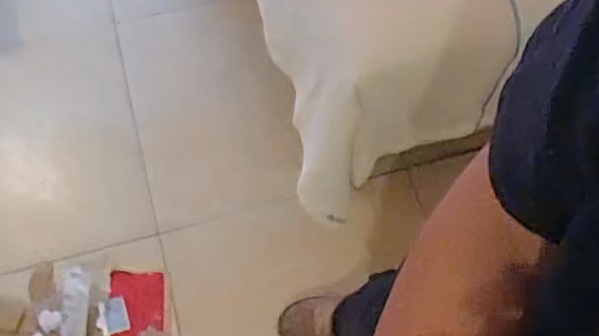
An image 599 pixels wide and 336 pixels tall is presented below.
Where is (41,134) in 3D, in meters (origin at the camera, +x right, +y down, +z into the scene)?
(-0.635, -0.083, 1.466)

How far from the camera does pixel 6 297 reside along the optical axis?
4.272 ft

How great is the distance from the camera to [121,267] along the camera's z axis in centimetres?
133.4

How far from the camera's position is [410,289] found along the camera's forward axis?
35.8cm

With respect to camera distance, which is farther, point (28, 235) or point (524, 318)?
point (28, 235)

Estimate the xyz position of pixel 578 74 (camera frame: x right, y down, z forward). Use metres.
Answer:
(0.112, -0.038, 0.252)

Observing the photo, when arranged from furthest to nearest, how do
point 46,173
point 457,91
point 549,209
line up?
point 46,173 > point 457,91 > point 549,209

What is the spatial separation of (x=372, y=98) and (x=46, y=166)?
85.6 cm

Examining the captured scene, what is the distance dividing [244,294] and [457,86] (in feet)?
2.135

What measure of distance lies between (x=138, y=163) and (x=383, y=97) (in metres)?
0.692

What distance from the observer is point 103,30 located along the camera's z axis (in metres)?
1.490

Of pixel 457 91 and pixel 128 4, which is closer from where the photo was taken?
pixel 457 91

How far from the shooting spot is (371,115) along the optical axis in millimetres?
1067

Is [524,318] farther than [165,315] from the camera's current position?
No

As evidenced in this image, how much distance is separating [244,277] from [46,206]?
1.642 feet

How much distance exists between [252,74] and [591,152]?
53.22 inches

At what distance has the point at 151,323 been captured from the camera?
50.55 inches

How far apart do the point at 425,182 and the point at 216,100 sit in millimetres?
554

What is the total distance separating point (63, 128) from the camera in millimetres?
1467

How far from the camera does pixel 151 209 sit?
54.22 inches

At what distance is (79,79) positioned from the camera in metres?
1.463

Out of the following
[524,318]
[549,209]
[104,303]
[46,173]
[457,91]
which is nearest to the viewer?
[549,209]

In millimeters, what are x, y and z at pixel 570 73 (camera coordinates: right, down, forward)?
(111, -39, 256)
